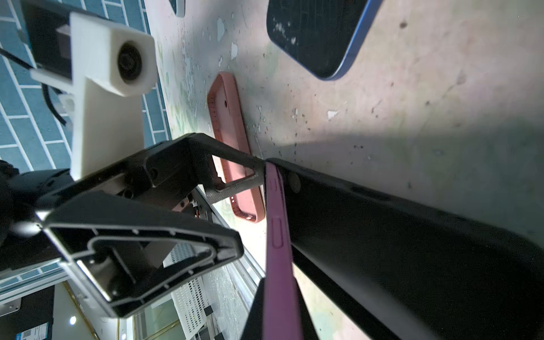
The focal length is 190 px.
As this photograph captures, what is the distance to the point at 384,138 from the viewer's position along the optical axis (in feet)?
0.293

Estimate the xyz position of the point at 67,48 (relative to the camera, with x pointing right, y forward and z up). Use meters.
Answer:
(-0.096, 0.088, 0.056)

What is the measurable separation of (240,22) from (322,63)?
108 mm

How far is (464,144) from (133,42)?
0.497 feet

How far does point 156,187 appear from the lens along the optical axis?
0.438ft

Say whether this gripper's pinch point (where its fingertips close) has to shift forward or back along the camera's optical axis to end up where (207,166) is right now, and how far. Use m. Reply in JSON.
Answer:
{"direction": "forward", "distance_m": 0.066}

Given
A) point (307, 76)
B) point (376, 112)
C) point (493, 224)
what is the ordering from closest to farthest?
1. point (493, 224)
2. point (376, 112)
3. point (307, 76)

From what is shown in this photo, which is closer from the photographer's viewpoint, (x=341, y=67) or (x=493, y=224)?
(x=493, y=224)

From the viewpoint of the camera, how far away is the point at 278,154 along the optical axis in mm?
160

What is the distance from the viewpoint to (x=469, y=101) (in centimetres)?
6.5

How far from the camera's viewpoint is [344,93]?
0.100 meters

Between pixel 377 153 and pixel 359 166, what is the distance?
12 millimetres

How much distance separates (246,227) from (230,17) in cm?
21.2

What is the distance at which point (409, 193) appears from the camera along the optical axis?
0.086m

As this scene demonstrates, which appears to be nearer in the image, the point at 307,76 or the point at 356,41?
the point at 356,41

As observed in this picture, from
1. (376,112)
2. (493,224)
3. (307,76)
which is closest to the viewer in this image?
(493,224)

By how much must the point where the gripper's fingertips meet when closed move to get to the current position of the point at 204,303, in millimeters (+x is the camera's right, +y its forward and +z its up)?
(-280, 653, -409)

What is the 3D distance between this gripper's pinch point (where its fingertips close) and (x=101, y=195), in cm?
9.6

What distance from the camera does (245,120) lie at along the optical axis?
0.193 m

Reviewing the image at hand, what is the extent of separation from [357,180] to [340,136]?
25 mm

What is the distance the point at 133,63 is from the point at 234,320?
0.470 meters

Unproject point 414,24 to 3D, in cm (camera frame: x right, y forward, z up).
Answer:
(5.2, 7.2, 5.4)

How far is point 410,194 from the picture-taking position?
86 millimetres

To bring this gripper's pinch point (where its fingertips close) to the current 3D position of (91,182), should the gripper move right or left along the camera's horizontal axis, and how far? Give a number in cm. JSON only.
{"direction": "left", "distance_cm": 10.4}

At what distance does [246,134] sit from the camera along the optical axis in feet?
0.647

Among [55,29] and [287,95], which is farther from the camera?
[287,95]

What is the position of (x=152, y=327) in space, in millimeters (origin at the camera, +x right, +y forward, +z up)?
(-47, 71, -52)
